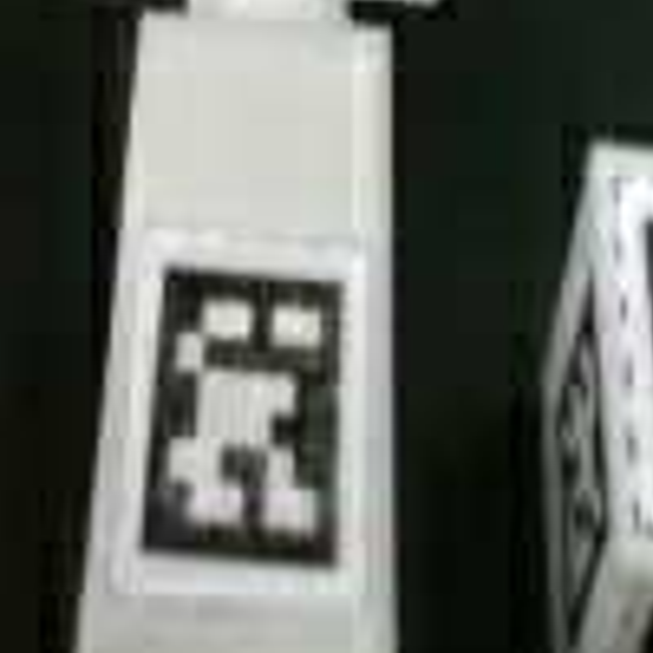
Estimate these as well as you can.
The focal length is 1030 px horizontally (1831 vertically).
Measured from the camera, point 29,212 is 15.2 cm away.
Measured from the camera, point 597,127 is 16.0 cm away.
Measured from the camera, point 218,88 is 12.1 cm away.
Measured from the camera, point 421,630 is 13.3 cm away.
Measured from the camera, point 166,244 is 11.4 cm away.
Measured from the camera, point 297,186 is 11.7 cm away.
